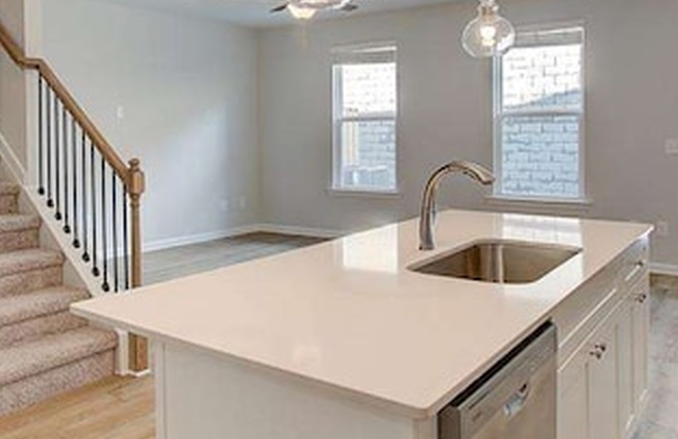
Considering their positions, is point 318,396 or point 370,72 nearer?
point 318,396

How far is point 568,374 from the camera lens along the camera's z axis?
1.86 m

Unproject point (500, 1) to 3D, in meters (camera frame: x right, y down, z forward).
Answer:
(1.60, -2.21, 6.41)

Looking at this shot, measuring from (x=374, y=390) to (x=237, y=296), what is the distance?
65cm

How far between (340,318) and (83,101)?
5177 mm

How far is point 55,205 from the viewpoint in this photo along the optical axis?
3.81 m

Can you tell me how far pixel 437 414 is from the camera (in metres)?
1.23

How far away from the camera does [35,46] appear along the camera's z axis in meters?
3.75

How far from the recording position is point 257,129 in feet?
26.6

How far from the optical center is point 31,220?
3589 mm

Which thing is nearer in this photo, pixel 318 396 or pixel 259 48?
pixel 318 396

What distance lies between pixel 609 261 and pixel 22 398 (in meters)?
2.55

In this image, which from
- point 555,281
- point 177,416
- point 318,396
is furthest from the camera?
point 555,281

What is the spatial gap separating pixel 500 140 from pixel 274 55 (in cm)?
302

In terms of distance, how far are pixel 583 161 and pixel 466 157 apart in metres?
1.11

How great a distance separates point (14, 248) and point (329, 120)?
182 inches

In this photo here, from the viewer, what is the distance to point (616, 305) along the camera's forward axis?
7.88ft

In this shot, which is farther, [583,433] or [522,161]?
[522,161]

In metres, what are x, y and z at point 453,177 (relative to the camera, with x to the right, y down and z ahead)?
(1.16, -0.48, 6.85)

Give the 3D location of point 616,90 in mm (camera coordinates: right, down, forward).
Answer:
(2464, -1198, 5977)

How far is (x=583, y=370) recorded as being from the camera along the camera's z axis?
79.2 inches

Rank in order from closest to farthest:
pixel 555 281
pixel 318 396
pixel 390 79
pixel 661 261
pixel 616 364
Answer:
pixel 318 396
pixel 555 281
pixel 616 364
pixel 661 261
pixel 390 79

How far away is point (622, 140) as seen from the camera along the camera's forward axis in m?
6.02
